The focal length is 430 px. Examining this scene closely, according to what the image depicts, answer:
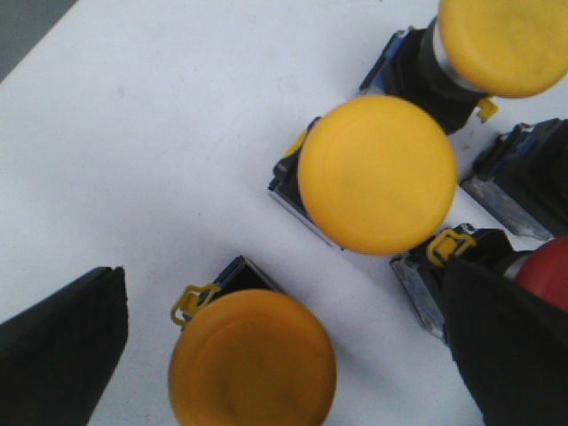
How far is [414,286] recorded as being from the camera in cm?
16.1

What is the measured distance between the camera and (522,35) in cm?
10.9

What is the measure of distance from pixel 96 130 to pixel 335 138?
0.358ft

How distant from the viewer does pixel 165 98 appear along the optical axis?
0.568 ft

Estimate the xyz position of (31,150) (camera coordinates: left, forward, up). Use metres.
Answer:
(0.096, 0.167, 0.016)

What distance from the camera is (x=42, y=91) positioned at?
16.8cm

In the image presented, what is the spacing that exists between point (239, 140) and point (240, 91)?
0.020 m

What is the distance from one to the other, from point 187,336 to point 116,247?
0.269ft

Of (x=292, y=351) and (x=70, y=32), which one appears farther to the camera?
(x=70, y=32)

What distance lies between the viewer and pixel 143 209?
170 millimetres

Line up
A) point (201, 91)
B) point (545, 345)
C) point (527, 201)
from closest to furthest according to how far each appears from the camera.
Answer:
1. point (545, 345)
2. point (527, 201)
3. point (201, 91)

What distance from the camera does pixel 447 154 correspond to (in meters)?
0.105

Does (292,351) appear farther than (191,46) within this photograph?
No

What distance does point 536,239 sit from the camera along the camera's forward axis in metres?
0.187

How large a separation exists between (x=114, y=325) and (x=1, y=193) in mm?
104

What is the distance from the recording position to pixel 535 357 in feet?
0.235

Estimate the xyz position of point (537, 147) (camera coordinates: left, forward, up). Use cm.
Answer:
(-8.6, 15.0, 1.6)

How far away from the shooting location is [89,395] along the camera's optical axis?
82 mm

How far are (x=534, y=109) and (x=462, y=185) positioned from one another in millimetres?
49

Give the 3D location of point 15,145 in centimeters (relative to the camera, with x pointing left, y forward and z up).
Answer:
(10.2, 16.6, 1.8)

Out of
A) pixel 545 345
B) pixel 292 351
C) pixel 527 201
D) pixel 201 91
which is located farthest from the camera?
pixel 201 91
